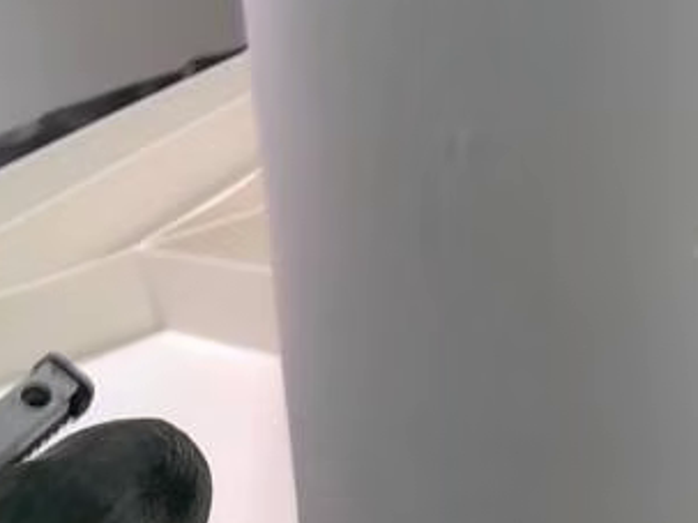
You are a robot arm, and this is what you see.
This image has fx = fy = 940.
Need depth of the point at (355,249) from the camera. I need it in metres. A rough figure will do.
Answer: The point at (355,249) sits about 0.06 m away.
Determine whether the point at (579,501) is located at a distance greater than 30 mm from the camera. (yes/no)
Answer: yes
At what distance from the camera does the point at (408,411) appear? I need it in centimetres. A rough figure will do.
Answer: I'd say 6 cm.
